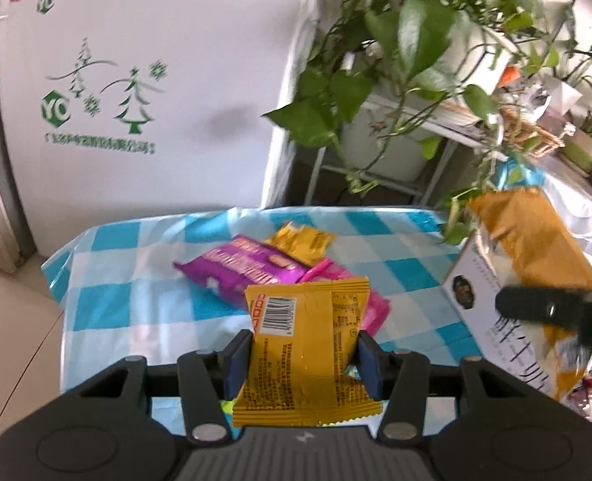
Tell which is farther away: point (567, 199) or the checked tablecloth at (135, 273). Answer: point (567, 199)
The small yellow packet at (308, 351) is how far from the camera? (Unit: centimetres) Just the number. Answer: 12.9
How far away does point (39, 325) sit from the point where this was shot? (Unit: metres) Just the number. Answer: 0.480
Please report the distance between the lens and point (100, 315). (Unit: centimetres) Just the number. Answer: 24.0
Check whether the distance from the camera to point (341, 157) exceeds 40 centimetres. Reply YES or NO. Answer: YES.
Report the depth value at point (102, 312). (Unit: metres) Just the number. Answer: 0.243
